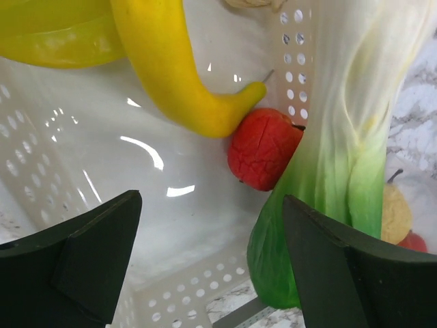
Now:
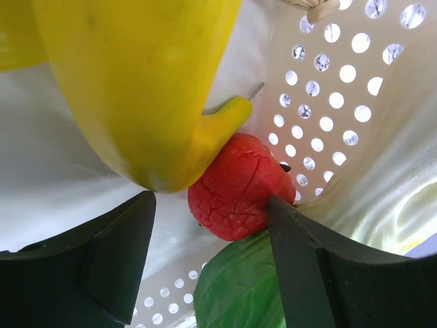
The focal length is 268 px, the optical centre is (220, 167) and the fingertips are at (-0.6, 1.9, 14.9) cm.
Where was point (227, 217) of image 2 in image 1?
[251, 166]
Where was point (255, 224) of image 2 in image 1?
[275, 170]
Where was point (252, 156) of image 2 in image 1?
[263, 118]
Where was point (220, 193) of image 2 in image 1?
[243, 149]
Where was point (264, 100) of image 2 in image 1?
[278, 83]
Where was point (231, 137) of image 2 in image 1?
[251, 109]
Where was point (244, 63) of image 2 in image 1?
[253, 62]
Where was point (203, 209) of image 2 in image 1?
[236, 164]
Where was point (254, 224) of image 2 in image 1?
[274, 170]
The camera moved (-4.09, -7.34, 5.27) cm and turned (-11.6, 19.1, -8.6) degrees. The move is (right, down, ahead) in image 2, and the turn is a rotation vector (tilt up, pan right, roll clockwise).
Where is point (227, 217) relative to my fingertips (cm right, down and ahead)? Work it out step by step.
In image 1: (251, 166)
Lens distortion: small
Corrected for the turn = (251, 166) rotated by (11.6, -19.1, 8.6) degrees = (164, 108)
Shift in y = 108 - 217 = -109 px
Pixels from centre = 108 - 167 = -59 px
Depth = (focal length * move down - pixels from centre * move ahead) / shift = (268 * (-7.34) - (-59) * 5.27) / (-109) = (-1967.12 - (-310.93)) / (-109) = -1656.19 / (-109) = 15.2 cm
Right of the camera = (x - centre x) * depth / focal length = (227 - 220) * 15.2 / 268 = 0.4 cm
Down from the camera = (y - centre y) * depth / focal length = (217 - 167) * 15.2 / 268 = 2.8 cm
Offset = (right, down, depth) - fingertips = (0.4, 2.8, 15.2) - (-0.6, 1.9, 14.9) = (1.0, 0.9, 0.3) cm
Between the fingers? yes
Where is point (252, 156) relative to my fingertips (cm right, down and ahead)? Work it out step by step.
In image 1: (263, 118)
Lens distortion: small
Corrected for the turn = (263, 118) rotated by (11.6, -19.1, 8.6) degrees = (184, 59)
Shift in y = 59 - 156 = -97 px
Pixels from centre = 59 - 167 = -108 px
Depth = (focal length * move down - pixels from centre * move ahead) / shift = (268 * (-7.34) - (-108) * 5.27) / (-97) = (-1967.12 - (-569.16)) / (-97) = -1397.96 / (-97) = 14.4 cm
Right of the camera = (x - centre x) * depth / focal length = (252 - 220) * 14.4 / 268 = 1.7 cm
Down from the camera = (y - centre y) * depth / focal length = (156 - 167) * 14.4 / 268 = -0.6 cm
Offset = (right, down, depth) - fingertips = (1.7, -0.6, 14.4) - (-0.6, 1.9, 14.9) = (2.3, -2.5, -0.5) cm
Between the fingers? no
